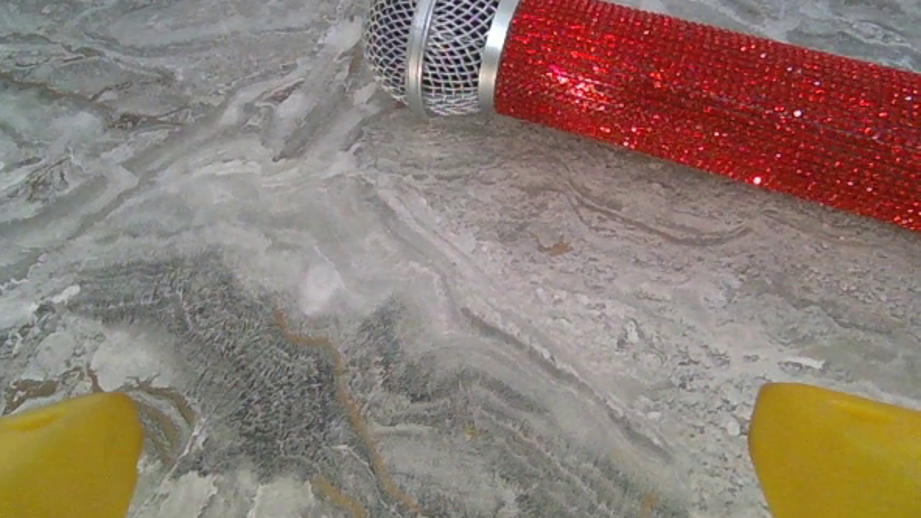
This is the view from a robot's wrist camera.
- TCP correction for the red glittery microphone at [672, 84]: 2 inches right, 1 inch up
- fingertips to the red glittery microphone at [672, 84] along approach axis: 3 inches
